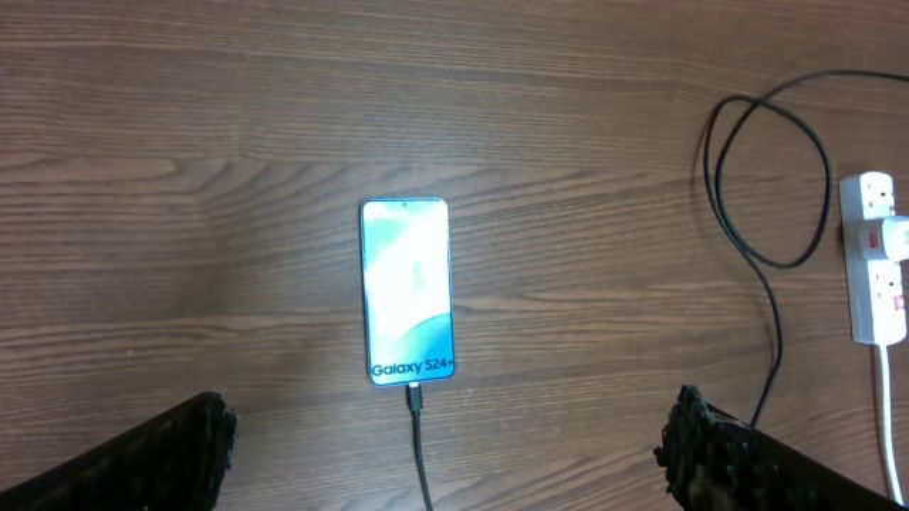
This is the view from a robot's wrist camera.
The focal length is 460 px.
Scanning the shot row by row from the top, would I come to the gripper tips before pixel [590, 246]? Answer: No.
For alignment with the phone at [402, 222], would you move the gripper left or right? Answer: Looks like left.
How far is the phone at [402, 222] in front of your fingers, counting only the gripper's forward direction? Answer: I'd say 30.0 centimetres.
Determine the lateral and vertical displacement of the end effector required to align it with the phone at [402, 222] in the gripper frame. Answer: Move the gripper 4.6 centimetres to the left and 7.7 centimetres down.
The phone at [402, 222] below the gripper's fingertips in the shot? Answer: No.
